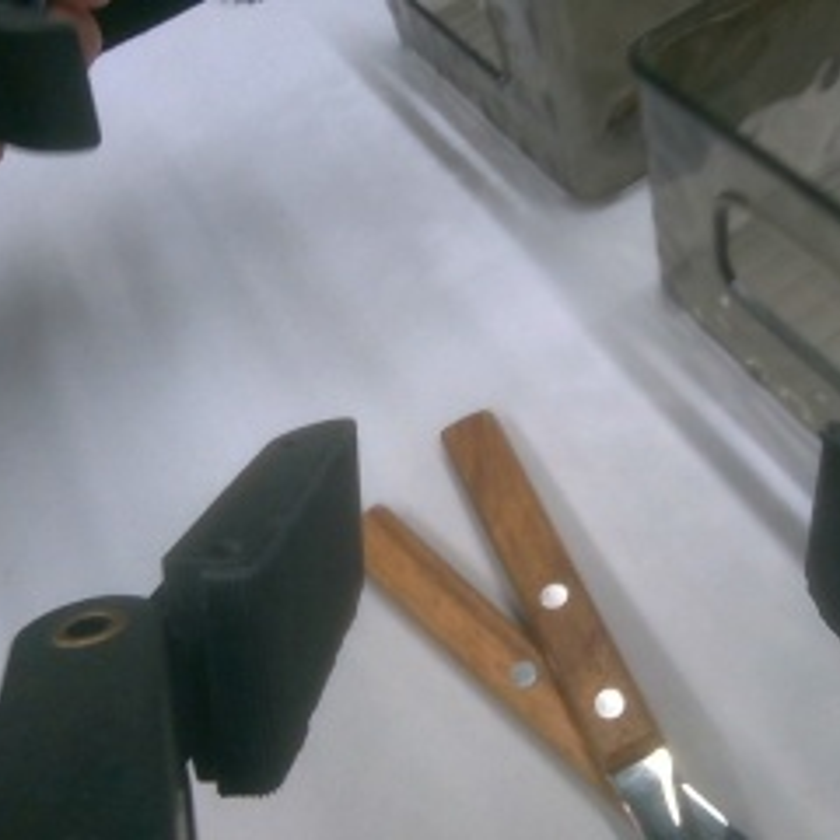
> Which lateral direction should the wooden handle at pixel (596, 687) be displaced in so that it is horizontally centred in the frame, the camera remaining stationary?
Left
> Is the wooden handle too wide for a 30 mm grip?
Nope
